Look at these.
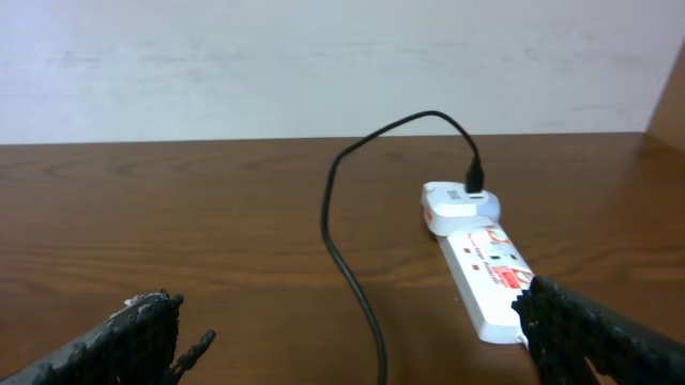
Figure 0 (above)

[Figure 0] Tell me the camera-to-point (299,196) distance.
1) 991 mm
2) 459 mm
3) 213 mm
2
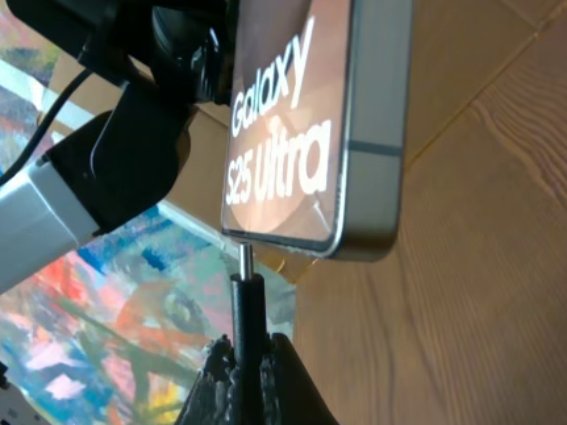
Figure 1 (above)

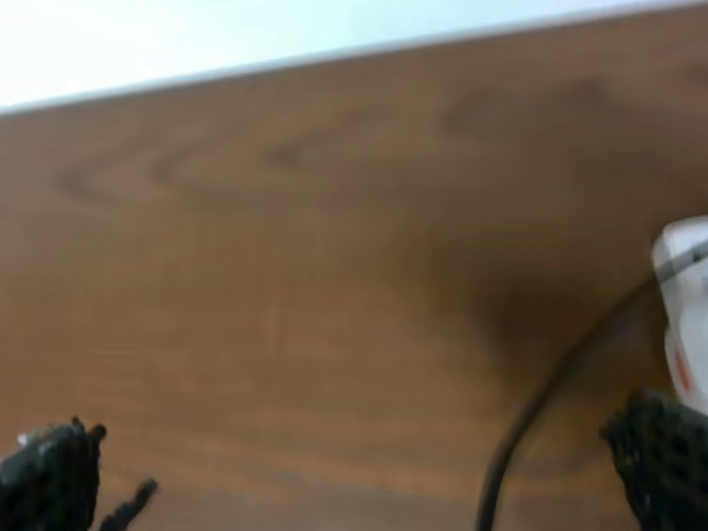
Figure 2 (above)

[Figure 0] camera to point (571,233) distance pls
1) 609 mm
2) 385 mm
2
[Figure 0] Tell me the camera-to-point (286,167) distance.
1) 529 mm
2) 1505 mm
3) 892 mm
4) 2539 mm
1
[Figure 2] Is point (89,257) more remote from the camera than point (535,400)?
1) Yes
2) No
1
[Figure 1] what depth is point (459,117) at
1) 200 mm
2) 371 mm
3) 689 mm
3
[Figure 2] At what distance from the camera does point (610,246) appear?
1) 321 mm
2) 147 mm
1
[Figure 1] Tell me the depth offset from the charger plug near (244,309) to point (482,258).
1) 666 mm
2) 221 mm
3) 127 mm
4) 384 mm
4
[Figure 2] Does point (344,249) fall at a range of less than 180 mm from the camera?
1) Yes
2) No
2
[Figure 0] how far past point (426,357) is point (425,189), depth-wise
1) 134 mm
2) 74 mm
1
